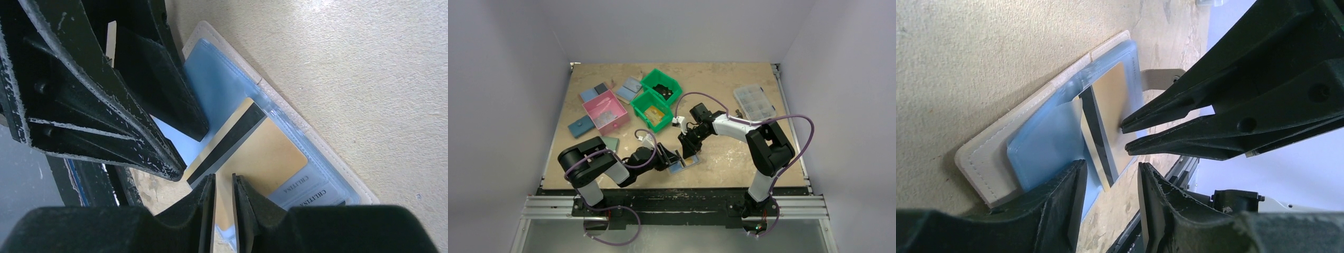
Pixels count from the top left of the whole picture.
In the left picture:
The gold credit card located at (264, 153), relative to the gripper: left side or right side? Right
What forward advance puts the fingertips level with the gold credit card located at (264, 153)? Approximately 10 millimetres
